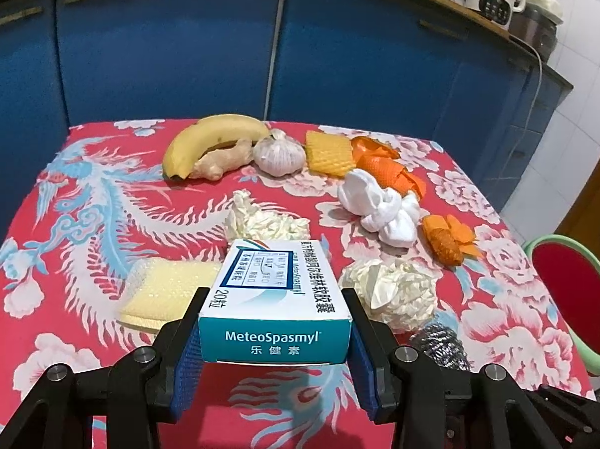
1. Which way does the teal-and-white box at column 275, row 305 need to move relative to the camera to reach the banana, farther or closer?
Farther
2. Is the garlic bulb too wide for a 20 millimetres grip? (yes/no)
Yes
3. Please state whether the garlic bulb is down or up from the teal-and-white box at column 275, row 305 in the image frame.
Up
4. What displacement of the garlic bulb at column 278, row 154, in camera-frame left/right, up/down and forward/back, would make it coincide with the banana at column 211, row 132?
Left 74 millimetres, up 32 millimetres and forward 24 millimetres
